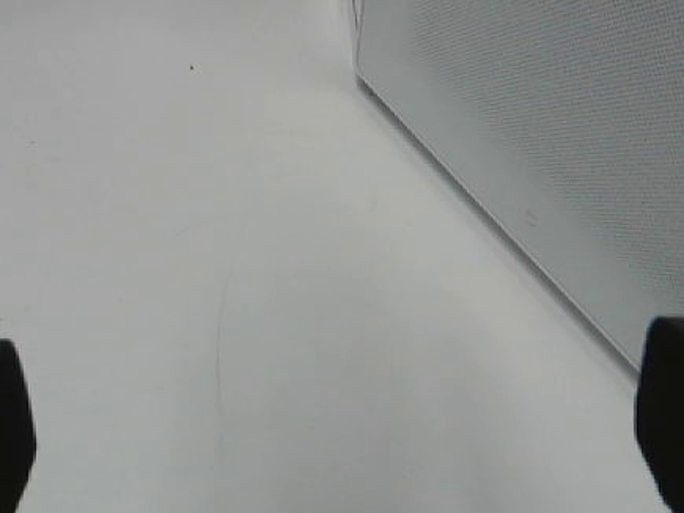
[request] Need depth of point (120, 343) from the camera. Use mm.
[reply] The depth of point (120, 343) is 382 mm.
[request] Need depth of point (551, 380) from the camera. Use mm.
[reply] The depth of point (551, 380) is 382 mm.
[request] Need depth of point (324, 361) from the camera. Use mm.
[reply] The depth of point (324, 361) is 382 mm.
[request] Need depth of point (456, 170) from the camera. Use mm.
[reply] The depth of point (456, 170) is 463 mm.
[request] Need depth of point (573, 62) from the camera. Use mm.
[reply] The depth of point (573, 62) is 342 mm.
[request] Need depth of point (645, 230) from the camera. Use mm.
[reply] The depth of point (645, 230) is 340 mm.
